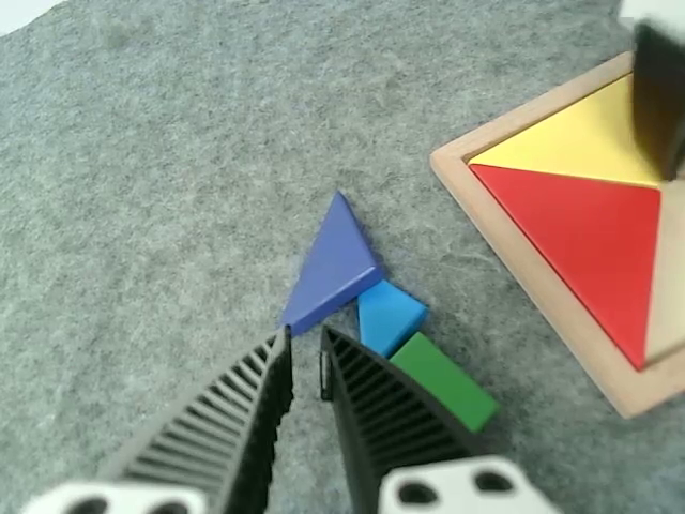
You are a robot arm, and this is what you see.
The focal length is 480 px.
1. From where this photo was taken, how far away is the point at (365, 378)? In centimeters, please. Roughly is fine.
It's about 11 cm away.
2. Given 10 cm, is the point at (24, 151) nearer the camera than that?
no
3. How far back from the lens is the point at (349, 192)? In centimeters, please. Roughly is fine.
The point at (349, 192) sits about 22 cm away.
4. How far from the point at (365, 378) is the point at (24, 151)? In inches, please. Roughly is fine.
I'd say 11 in.
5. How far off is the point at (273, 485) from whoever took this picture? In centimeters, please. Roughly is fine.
Somewhere near 16 cm.
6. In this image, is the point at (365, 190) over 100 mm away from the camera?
yes
